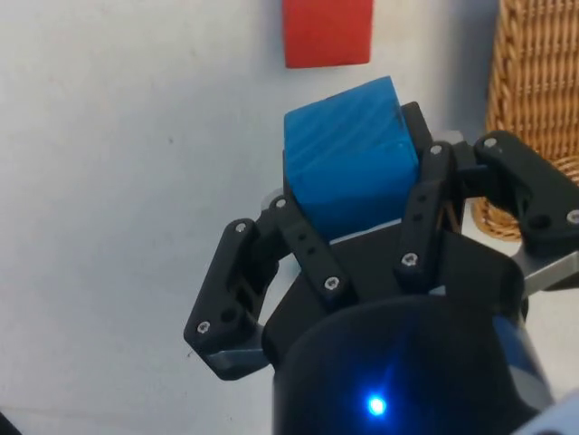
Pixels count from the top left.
**Question:** Camera-to-blue cube at (350, 155) range?
**Answer:** 17.2 centimeters

**Question:** What distance is the surface at (111, 402) from the camera at?
**Answer:** 61.1 centimeters

**Question:** Give me the range from the camera to the surface at (117, 291).
**Answer:** 50.1 centimeters

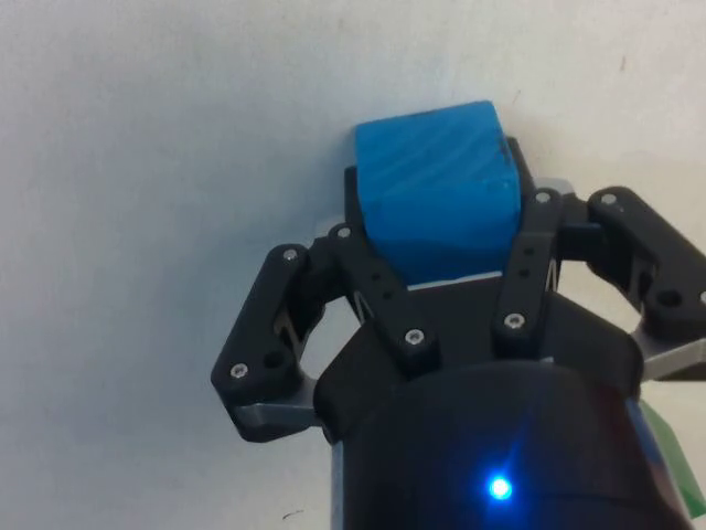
**Question:** Camera-to-surface at (87, 177) range?
**Answer:** 25.7 centimeters

**Question:** What distance is the surface at (11, 504) from the camera at?
**Answer:** 40.4 centimeters

**Question:** Give me the range from the camera to the surface at (41, 470).
**Answer:** 38.2 centimeters

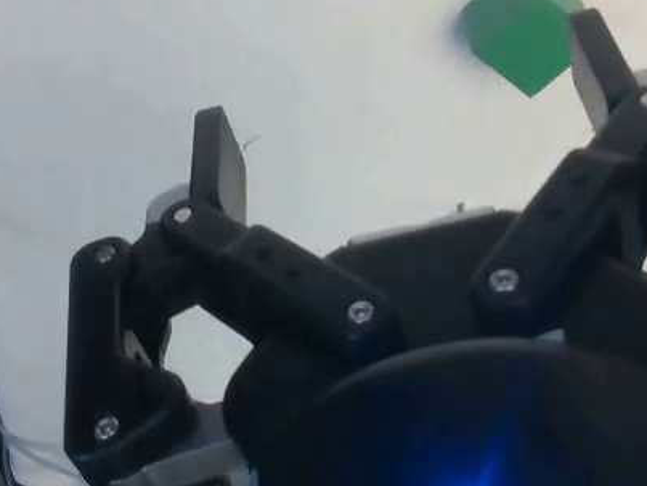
**Question:** Camera-to-green cube at (524, 20) range?
**Answer:** 53.7 centimeters

**Question:** What distance is the surface at (8, 97) from the camera at?
**Answer:** 62.9 centimeters

**Question:** Give me the range from the camera to the surface at (427, 71).
**Answer:** 61.8 centimeters

